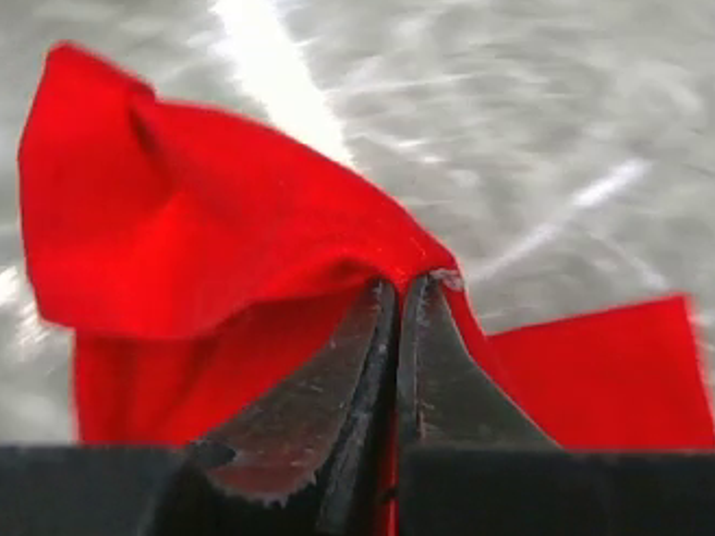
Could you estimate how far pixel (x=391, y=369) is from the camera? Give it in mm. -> About 109 millimeters from the camera.
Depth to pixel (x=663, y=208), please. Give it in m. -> I'd estimate 0.316 meters.
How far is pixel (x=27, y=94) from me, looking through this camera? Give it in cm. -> I'd say 31.1 centimeters.
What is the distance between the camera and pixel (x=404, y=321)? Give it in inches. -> Depth: 4.8 inches.
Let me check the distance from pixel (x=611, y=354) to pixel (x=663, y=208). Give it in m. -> My estimate is 0.059 meters.
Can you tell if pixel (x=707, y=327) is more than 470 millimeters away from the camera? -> no
